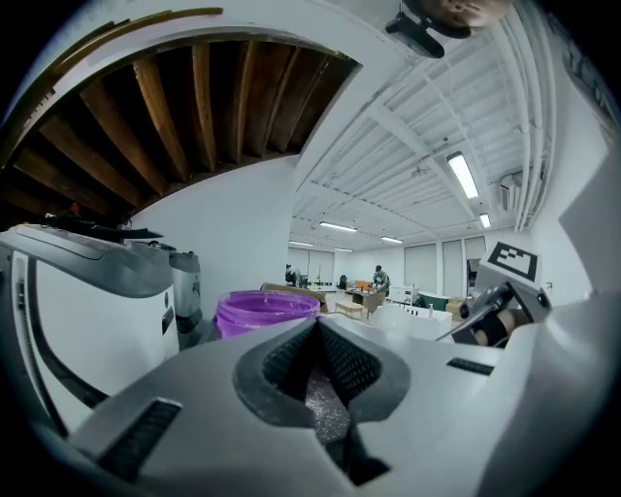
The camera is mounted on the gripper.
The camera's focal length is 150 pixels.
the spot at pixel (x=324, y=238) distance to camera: 478 centimetres
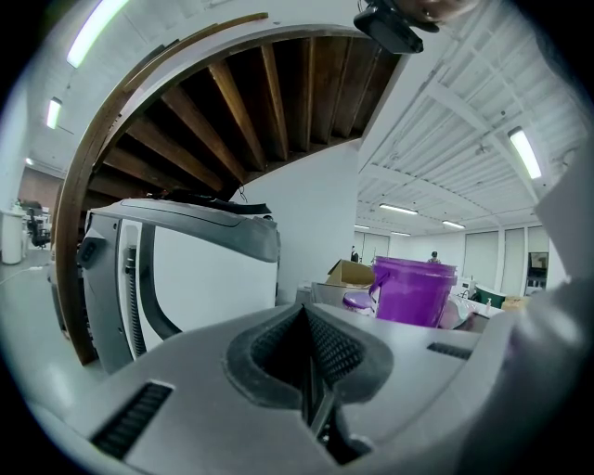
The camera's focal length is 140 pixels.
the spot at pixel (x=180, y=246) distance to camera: 22 centimetres
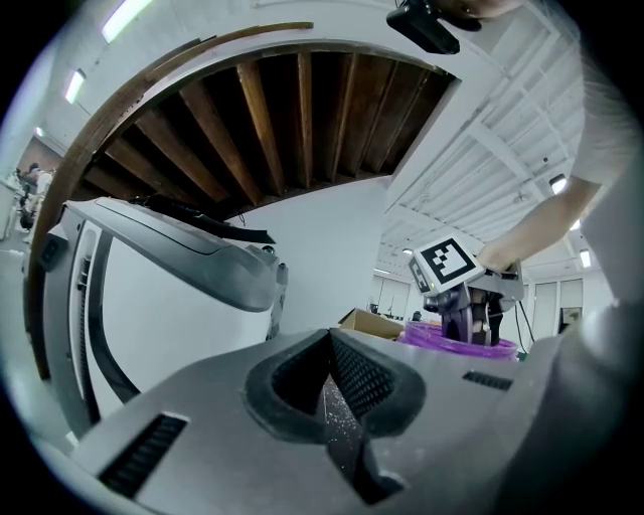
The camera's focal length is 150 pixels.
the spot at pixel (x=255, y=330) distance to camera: 26 centimetres
